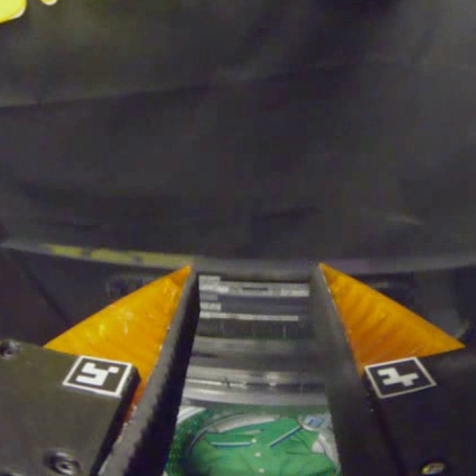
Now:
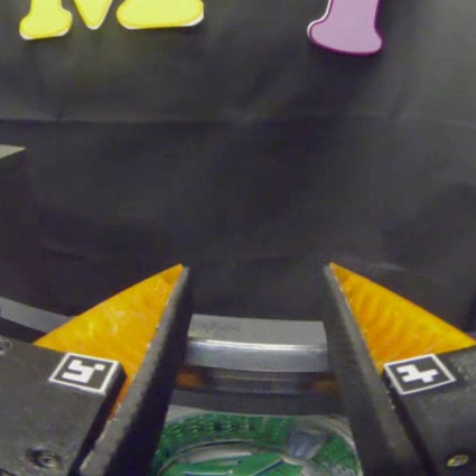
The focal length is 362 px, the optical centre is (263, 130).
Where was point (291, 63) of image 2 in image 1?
[290, 11]
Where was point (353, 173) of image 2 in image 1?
[369, 129]
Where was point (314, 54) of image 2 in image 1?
out of view
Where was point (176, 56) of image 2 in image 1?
[152, 18]
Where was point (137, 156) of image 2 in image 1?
[131, 129]
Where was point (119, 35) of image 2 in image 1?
[81, 6]
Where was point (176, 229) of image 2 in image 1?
[182, 192]
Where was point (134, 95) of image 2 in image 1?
[114, 67]
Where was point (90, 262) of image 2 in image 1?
[107, 233]
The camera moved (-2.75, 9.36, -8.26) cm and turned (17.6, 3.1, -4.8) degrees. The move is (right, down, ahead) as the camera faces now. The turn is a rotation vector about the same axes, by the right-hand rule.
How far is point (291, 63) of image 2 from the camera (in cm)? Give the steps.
Same point in image 1: (290, 11)
Lens distortion: too large to triangulate
Estimated depth ≈ 57.4 cm
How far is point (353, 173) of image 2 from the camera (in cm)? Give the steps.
Same point in image 1: (369, 129)
Lens distortion: too large to triangulate
Estimated depth ≈ 61.2 cm
